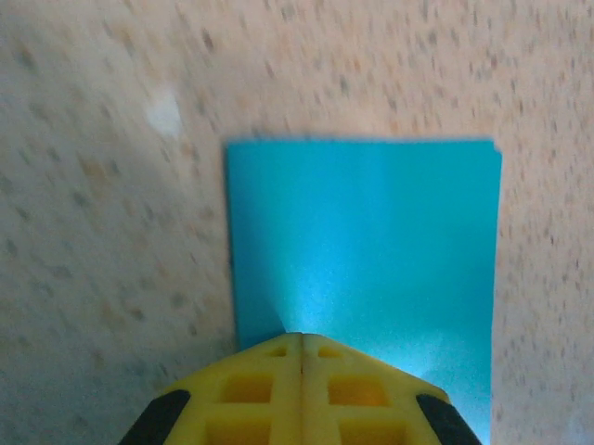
fingertips → the paper near (362,241): 1.4 inches
